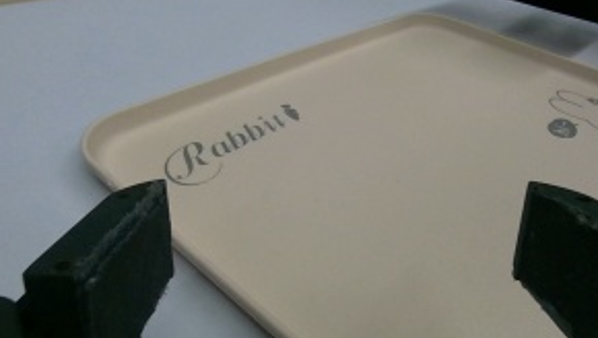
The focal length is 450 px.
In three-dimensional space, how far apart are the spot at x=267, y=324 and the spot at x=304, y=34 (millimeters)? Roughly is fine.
Around 312 millimeters
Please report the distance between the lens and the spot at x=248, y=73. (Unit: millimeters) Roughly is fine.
Around 312 millimeters
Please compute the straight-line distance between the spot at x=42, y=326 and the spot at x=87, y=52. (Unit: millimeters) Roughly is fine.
Around 320 millimeters
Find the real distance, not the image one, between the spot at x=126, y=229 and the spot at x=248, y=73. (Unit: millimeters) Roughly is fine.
Around 246 millimeters
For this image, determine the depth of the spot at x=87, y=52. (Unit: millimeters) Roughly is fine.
Around 339 millimeters
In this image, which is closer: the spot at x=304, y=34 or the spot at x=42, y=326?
The spot at x=42, y=326
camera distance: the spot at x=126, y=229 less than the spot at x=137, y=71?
Yes
